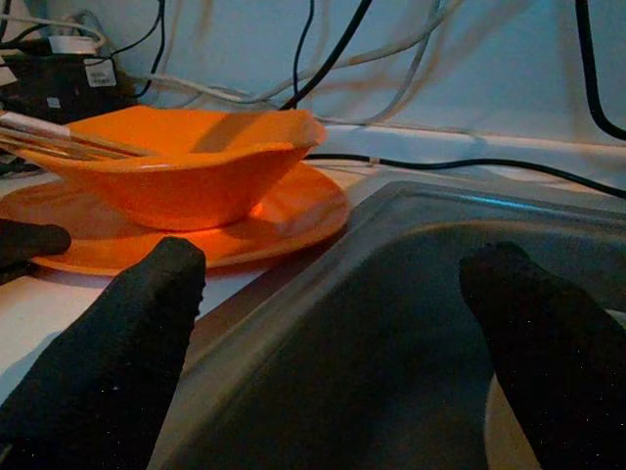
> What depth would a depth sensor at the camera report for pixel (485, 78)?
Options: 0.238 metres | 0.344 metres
0.344 metres
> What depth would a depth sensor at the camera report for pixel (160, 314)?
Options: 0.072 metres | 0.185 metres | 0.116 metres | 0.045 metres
0.072 metres
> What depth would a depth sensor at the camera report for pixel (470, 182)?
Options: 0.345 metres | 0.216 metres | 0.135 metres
0.345 metres
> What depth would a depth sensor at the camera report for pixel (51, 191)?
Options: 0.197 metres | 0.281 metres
0.281 metres
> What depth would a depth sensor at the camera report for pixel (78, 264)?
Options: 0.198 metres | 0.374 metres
0.198 metres
